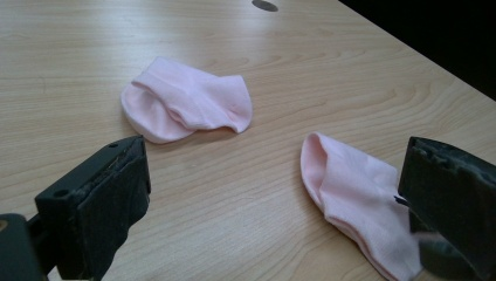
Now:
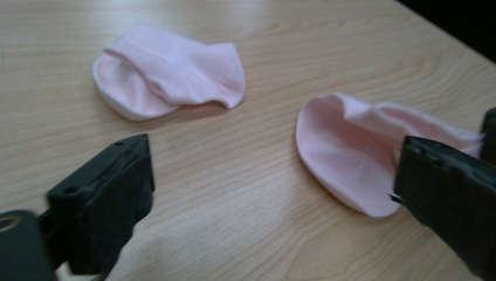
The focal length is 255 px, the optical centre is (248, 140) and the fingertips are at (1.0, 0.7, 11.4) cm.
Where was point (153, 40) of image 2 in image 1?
[172, 72]
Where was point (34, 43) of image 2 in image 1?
[70, 75]
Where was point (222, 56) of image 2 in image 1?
[232, 87]
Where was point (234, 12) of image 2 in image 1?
[240, 45]
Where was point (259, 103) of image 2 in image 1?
[264, 128]
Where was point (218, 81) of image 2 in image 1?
[228, 109]
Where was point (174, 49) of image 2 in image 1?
[190, 81]
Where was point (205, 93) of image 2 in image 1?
[217, 119]
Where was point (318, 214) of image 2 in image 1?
[317, 229]
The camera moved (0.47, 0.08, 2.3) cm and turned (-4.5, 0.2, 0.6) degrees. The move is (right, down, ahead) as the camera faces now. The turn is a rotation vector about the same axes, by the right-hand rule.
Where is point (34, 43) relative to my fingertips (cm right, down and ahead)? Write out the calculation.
Match in image 1: (70, 75)
Lens distortion: small
Corrected for the turn = (70, 75) rotated by (4.5, -0.2, -0.6) degrees = (64, 55)
Disparity in x = 64 - 34 = 30 px
Pixels from centre = 64 - 248 = -184 px
Depth = (focal length * move right - pixels from centre * move ahead) / disparity = (255 * 0.47 - (-184) * 2.3) / 30 = (119.85 - (-423.2)) / 30 = 543.05 / 30 = 18.1 cm
Right of the camera = (x - centre x) * depth / focal length = (34 - 248) * 18.1 / 255 = -15.2 cm
Down from the camera = (y - centre y) * depth / focal length = (43 - 140) * 18.1 / 255 = -6.9 cm
From the fingertips = (right, down, depth) - fingertips = (-15.2, -6.9, 18.1) - (1.0, 0.7, 11.4) = (-16.2, -7.6, 6.7) cm
Between the fingers? no
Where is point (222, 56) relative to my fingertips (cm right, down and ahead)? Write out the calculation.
Match in image 1: (232, 87)
Lens distortion: small
Corrected for the turn = (232, 87) rotated by (4.5, -0.2, -0.6) degrees = (230, 66)
Disparity in y = 66 - 56 = 10 px
Pixels from centre = 66 - 140 = -74 px
Depth = (focal length * move down - pixels from centre * move ahead) / disparity = (255 * 0.08 - (-74) * 2.3) / 10 = (20.4 - (-170.2)) / 10 = 190.6 / 10 = 19.1 cm
Right of the camera = (x - centre x) * depth / focal length = (222 - 248) * 19.1 / 255 = -1.9 cm
Down from the camera = (y - centre y) * depth / focal length = (56 - 140) * 19.1 / 255 = -6.3 cm
From the fingertips = (right, down, depth) - fingertips = (-1.9, -6.3, 19.1) - (1.0, 0.7, 11.4) = (-2.9, -7.0, 7.7) cm
Between the fingers? no
